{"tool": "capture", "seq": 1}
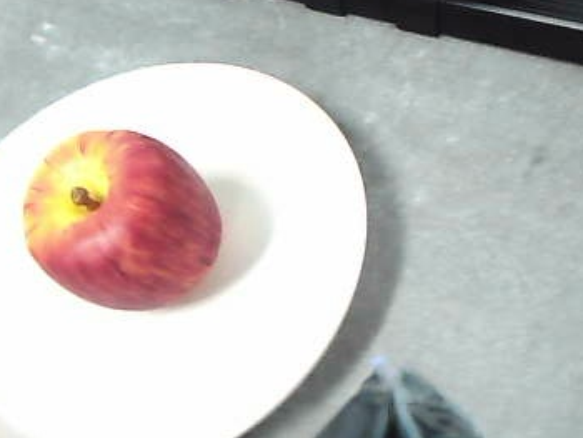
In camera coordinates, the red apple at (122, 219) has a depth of 11.4 inches.
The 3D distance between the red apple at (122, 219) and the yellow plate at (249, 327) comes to 2.8 inches.
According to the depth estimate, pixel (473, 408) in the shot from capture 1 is 11.0 inches from the camera.
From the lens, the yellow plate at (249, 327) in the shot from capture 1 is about 12.6 inches away.
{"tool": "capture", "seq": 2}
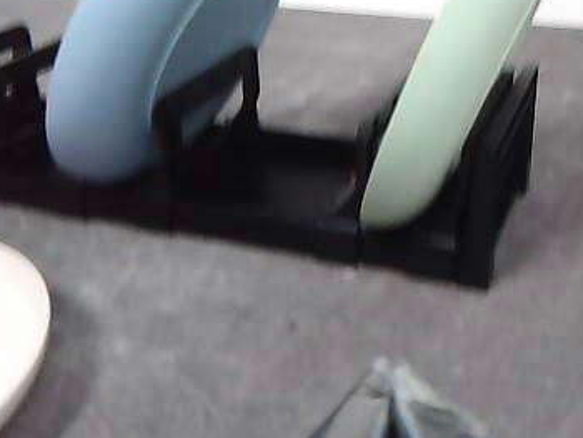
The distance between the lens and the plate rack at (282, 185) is 18.3 inches.
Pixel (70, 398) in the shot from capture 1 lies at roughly 12.8 inches from the camera.
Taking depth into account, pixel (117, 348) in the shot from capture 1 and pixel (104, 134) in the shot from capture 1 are 3.6 inches apart.
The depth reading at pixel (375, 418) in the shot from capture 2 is 4.2 inches.
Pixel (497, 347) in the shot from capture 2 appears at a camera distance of 12.7 inches.
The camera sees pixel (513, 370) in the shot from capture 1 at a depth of 11.1 inches.
